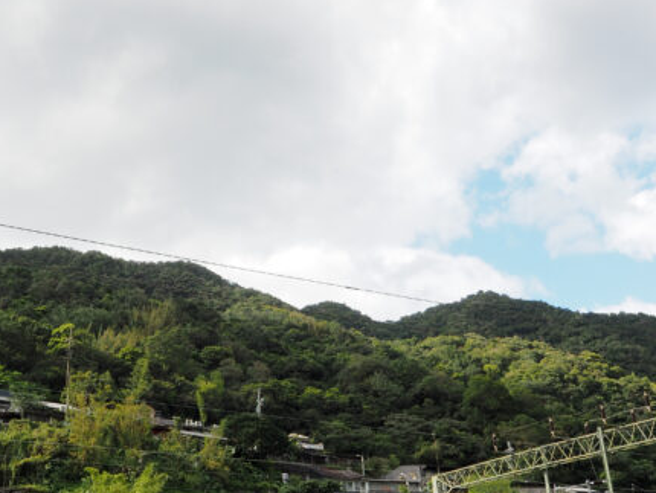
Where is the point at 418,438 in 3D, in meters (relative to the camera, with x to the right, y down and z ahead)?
(7.23, 15.61, 60.26)

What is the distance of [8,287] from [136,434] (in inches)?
1191

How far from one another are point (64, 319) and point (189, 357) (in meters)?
11.5

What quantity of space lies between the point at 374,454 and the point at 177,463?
66.3 feet

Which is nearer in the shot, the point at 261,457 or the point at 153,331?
the point at 261,457

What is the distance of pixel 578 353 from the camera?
2899 inches

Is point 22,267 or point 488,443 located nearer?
point 488,443

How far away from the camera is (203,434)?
164ft

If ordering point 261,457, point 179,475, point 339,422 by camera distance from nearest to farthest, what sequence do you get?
point 179,475 → point 261,457 → point 339,422

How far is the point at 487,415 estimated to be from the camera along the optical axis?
62.8 metres

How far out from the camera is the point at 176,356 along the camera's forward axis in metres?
62.5

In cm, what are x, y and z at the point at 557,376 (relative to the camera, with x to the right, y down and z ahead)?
(1997, 1151, 6682)

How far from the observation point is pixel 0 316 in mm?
55656

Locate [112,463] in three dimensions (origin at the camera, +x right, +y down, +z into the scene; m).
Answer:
(-12.09, 12.17, 40.26)

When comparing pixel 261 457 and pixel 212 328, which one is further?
pixel 212 328

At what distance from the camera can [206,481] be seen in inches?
1699

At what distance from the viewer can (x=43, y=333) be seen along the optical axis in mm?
58483

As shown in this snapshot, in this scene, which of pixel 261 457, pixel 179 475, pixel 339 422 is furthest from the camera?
pixel 339 422

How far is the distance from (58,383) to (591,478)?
43.6 meters

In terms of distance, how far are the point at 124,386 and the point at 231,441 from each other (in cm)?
1183

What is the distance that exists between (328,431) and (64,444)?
996 inches

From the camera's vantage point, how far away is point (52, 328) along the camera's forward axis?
60.5 m

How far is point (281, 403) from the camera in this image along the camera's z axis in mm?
62440
